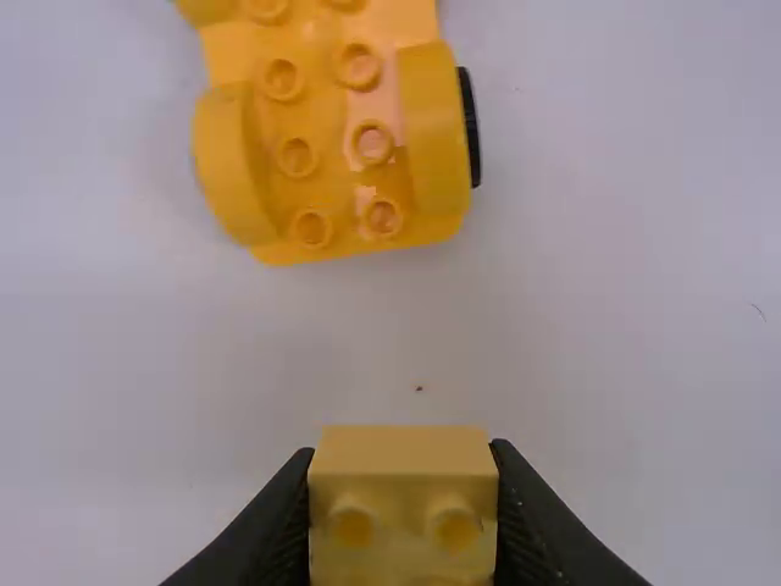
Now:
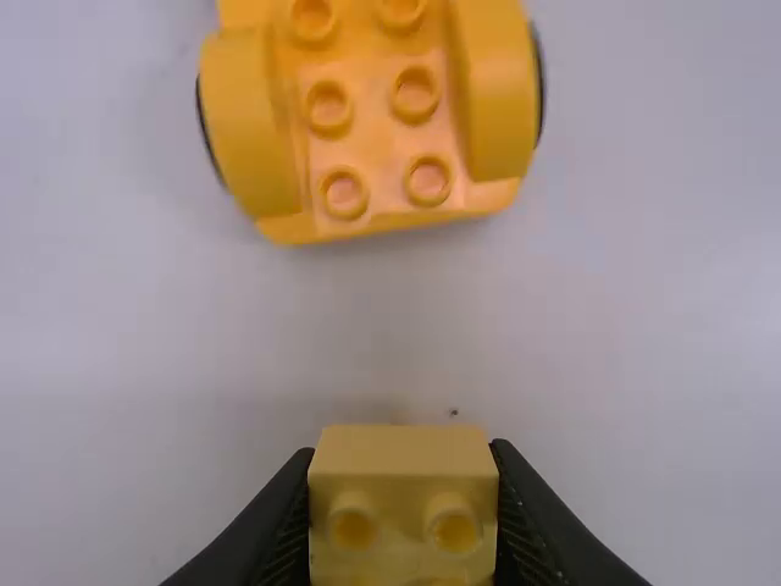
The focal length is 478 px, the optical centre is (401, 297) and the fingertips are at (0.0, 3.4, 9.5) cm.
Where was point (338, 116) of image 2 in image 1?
[307, 162]
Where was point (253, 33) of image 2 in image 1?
[232, 101]
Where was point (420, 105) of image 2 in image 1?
[375, 154]
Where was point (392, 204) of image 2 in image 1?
[356, 235]
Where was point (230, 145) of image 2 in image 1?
[216, 194]
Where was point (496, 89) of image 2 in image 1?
[431, 149]
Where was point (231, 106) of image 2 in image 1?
[215, 163]
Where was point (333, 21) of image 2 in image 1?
[301, 84]
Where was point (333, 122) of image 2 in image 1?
[303, 167]
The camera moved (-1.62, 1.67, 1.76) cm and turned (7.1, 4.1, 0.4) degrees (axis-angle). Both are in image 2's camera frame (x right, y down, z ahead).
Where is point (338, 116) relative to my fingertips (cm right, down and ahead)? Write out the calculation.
In image 1: (307, 162)
Lens distortion: small
Without the rotation = (307, 162) rotated by (-7.1, -4.1, -0.4) degrees = (273, 223)
Shift in y = 223 - 116 = 107 px
Pixels from centre = 223 - 297 = -74 px
Depth = (focal length * move down - pixels from centre * move ahead) / shift = (478 * 1.67 - (-74) * 1.76) / 107 = (798.26 - (-130.24)) / 107 = 928.5 / 107 = 8.7 cm
Right of the camera = (x - centre x) * depth / focal length = (338 - 401) * 8.7 / 478 = -1.1 cm
Down from the camera = (y - centre y) * depth / focal length = (116 - 297) * 8.7 / 478 = -3.3 cm
Offset = (right, down, depth) - fingertips = (-1.1, -3.3, 8.7) - (0.0, 3.4, 9.5) = (-1.1, -6.7, -0.8) cm
Between the fingers? no
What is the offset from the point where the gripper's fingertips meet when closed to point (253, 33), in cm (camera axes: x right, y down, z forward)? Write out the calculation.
In image 1: (232, 101)
Lens distortion: small
Without the rotation = (232, 101) rotated by (-7.1, -4.1, -0.4) degrees = (199, 164)
Shift in y = 164 - 33 = 131 px
Pixels from centre = 164 - 297 = -133 px
Depth = (focal length * move down - pixels from centre * move ahead) / shift = (478 * 1.67 - (-133) * 1.76) / 131 = (798.26 - (-234.08)) / 131 = 1032.34 / 131 = 7.9 cm
Right of the camera = (x - centre x) * depth / focal length = (253 - 401) * 7.9 / 478 = -2.4 cm
Down from the camera = (y - centre y) * depth / focal length = (33 - 297) * 7.9 / 478 = -4.4 cm
Offset = (right, down, depth) - fingertips = (-2.4, -4.4, 7.9) - (0.0, 3.4, 9.5) = (-2.4, -7.8, -1.6) cm
Between the fingers? no
